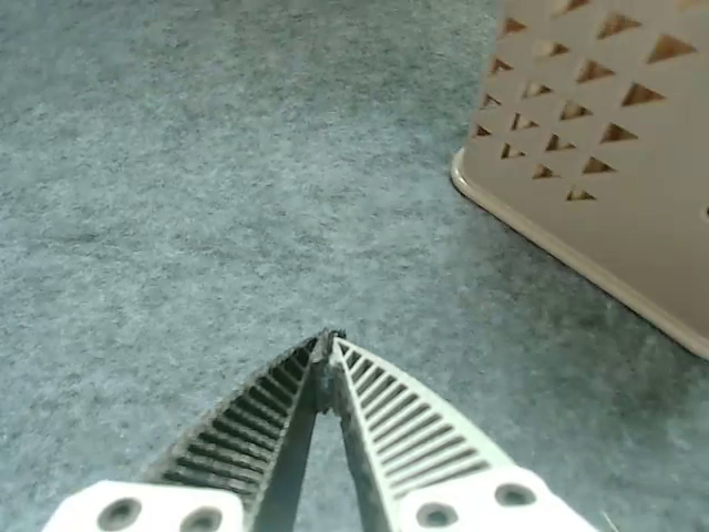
Distance of the spot at 182,93 from the lens? Round it.

about 26 cm

Depth of the spot at 206,258 from the viewer? Round it.

about 21 cm

The spot at 610,400 and the spot at 206,258: distance? Round it.

about 16 cm

what depth is the spot at 610,400 at
Round it.

about 18 cm

The spot at 39,507 or the spot at 85,294, farther from camera?

the spot at 85,294

Please tell me the depth of the spot at 27,100 as seen from the camera. Round it.

about 26 cm

